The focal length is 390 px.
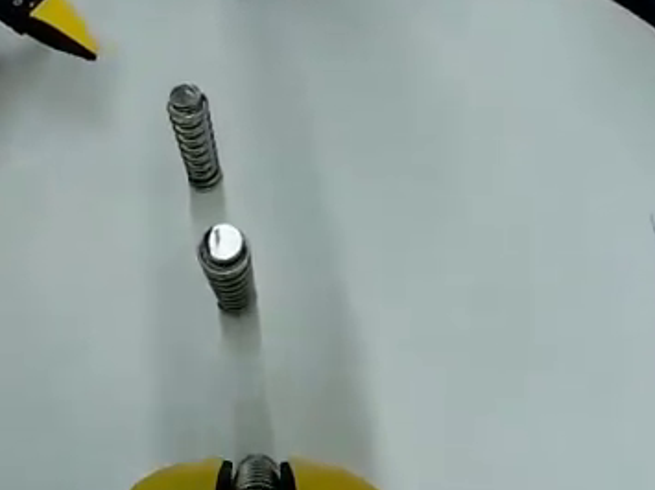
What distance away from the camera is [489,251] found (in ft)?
0.63

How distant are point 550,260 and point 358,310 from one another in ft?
0.40

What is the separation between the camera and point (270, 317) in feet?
0.53

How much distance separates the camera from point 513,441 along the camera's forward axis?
0.15m

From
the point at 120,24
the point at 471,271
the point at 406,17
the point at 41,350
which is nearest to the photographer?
the point at 41,350

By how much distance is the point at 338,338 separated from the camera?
0.16 metres

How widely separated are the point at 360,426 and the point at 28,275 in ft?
0.56

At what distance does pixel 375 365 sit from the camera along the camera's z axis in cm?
15.9

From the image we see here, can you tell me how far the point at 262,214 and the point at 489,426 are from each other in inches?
5.69

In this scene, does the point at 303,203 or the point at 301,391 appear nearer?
the point at 301,391

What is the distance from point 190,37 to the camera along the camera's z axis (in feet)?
0.76

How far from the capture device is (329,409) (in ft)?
0.49

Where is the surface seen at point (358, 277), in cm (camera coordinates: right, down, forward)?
(1.4, 1.4, 17.4)

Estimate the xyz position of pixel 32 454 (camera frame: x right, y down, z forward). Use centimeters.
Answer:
(-12.5, 9.0, 11.5)

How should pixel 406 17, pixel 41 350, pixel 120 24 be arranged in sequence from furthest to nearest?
1. pixel 406 17
2. pixel 120 24
3. pixel 41 350

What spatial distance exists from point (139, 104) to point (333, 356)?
176 mm

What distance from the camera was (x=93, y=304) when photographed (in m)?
0.15

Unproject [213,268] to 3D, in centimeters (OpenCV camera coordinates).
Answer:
(-3.3, 0.6, 11.0)

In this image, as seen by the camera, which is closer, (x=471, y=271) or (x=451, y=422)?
(x=451, y=422)

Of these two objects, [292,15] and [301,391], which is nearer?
[301,391]

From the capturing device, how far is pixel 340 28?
0.831 ft

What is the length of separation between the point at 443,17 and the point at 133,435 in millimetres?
365

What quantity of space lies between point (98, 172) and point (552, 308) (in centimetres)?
25.2
